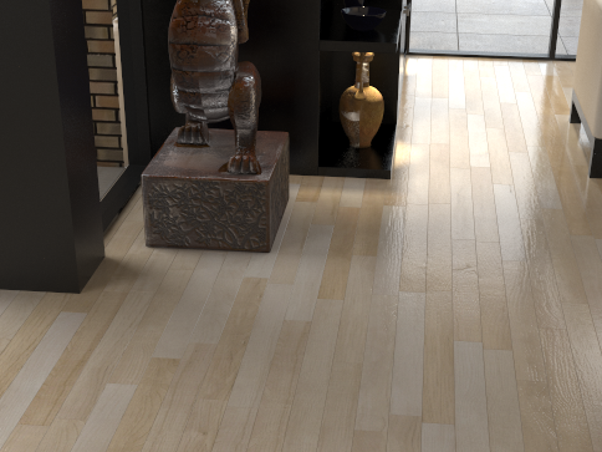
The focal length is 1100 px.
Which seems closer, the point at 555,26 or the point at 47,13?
the point at 47,13

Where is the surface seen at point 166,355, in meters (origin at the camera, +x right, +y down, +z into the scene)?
(-0.45, 0.43, 3.66)

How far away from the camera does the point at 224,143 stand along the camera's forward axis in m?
4.81

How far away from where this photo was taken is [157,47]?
5.24m

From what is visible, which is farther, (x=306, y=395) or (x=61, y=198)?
(x=61, y=198)

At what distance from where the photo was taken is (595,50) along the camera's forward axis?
5.47 metres

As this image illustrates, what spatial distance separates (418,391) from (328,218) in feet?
5.02

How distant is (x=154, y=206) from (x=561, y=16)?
4.10 meters

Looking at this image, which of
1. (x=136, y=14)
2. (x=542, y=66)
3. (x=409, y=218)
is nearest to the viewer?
(x=409, y=218)

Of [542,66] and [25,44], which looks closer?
[25,44]

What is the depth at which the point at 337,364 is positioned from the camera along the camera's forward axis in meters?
3.61

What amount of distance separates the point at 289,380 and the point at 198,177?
1.18 metres

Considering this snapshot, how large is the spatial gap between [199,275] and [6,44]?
109 centimetres

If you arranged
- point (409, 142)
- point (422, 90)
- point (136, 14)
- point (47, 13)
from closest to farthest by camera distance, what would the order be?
point (47, 13), point (136, 14), point (409, 142), point (422, 90)

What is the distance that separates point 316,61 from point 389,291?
4.77 feet

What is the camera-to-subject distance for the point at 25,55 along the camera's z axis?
3.81 m

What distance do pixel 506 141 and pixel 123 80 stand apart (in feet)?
6.78

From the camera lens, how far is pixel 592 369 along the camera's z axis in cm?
359

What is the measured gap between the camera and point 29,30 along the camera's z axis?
3.78m

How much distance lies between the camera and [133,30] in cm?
520

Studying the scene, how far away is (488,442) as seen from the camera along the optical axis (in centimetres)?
316

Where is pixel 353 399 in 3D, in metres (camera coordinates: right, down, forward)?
(0.17, 0.54, 3.40)

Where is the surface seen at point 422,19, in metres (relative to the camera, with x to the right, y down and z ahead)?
(0.82, -1.38, 7.68)
